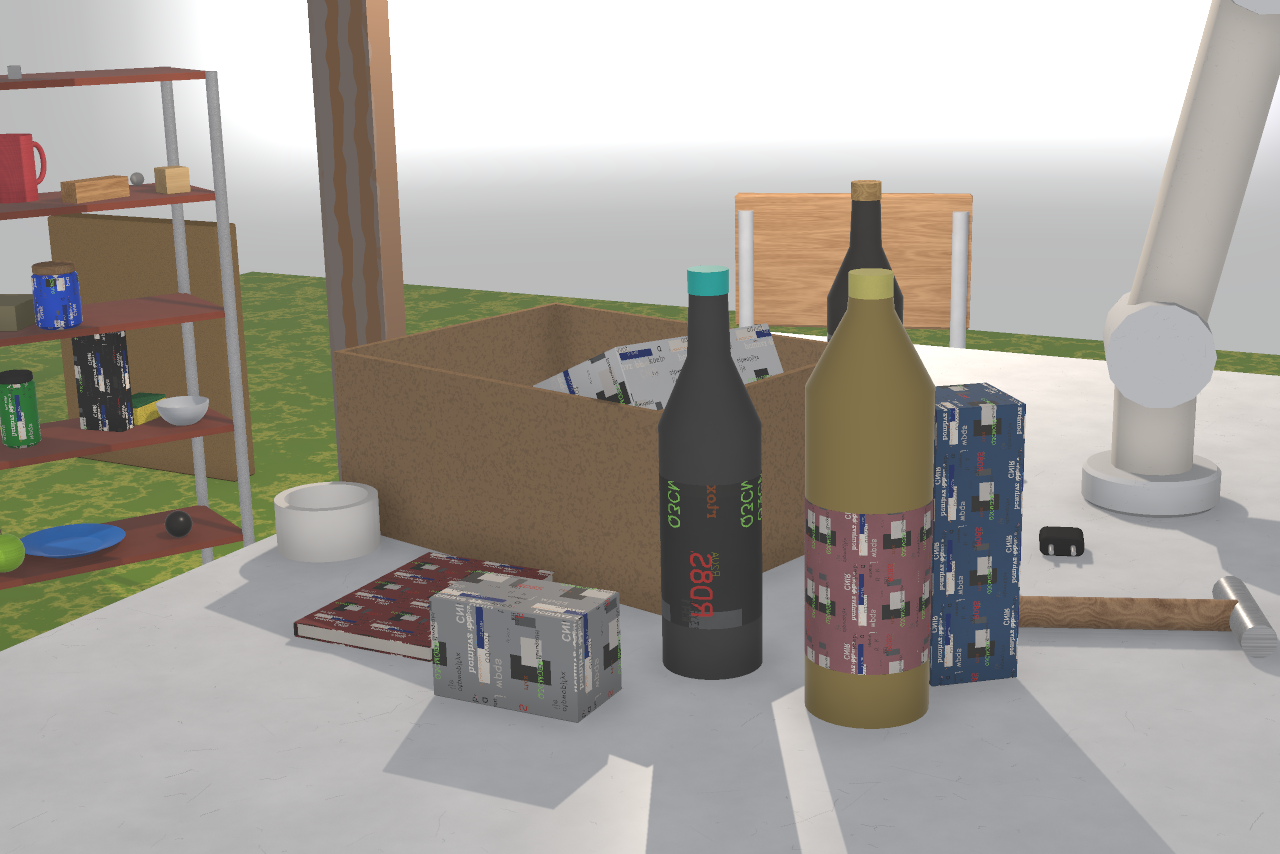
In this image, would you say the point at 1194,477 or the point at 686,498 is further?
the point at 1194,477

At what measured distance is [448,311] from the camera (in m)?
6.715

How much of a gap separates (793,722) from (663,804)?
0.499 feet

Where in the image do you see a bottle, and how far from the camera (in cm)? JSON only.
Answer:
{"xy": [710, 500], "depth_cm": 128.3}

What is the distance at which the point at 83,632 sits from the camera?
144.2 cm

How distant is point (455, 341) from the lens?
177.0cm

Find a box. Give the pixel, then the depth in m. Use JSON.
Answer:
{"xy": [526, 645], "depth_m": 1.252}

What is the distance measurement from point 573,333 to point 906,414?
2.410ft

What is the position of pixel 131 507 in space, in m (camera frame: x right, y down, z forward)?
(-1.237, 0.196, 4.332)

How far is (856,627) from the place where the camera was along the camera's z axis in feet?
3.974

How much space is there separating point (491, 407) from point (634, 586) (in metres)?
0.205

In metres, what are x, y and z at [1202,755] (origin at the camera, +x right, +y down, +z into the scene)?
(0.372, 0.217, 1.177)

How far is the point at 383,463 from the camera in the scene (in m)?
1.648

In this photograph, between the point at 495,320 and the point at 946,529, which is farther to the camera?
the point at 495,320

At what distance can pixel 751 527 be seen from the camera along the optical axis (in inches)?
51.26

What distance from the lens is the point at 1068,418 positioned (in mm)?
2038

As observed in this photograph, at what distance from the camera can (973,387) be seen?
51.46 inches

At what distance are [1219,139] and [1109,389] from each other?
612mm

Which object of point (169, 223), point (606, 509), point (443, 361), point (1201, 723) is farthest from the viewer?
point (169, 223)
